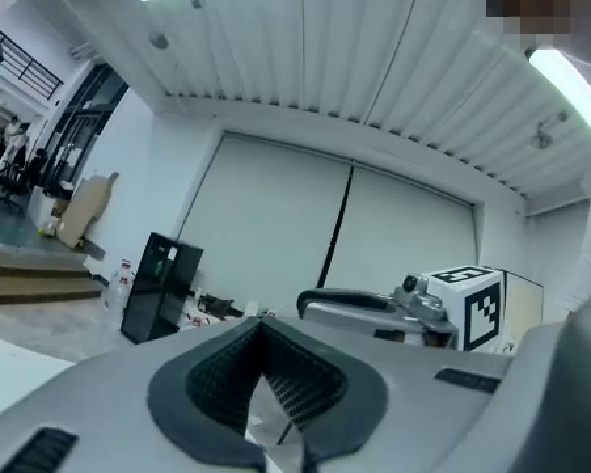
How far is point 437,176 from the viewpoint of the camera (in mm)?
2216

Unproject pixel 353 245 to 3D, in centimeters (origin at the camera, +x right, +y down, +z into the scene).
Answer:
(68.0, 11.1, 234.6)

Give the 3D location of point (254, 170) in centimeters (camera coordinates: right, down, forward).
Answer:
(-51.1, -85.1, 243.0)

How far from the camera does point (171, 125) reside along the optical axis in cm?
233.9

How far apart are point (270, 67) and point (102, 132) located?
3.48 m

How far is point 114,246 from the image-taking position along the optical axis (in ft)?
6.76

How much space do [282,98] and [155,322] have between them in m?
2.79

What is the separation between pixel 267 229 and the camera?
2332mm

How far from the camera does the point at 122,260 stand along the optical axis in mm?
1919

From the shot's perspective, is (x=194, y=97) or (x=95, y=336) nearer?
(x=95, y=336)

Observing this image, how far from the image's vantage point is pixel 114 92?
2.80 m

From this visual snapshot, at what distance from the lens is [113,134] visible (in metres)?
2.36

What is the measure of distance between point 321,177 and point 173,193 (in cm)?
191.7

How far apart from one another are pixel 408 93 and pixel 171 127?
121.15 inches

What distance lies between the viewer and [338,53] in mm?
1336

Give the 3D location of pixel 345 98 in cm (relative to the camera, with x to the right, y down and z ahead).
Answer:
(58.3, -145.5, 185.7)

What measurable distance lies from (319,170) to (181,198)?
70.38 inches

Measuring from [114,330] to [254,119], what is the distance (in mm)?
2909

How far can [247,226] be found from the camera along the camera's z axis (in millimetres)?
2325

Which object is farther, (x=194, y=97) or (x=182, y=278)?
(x=194, y=97)
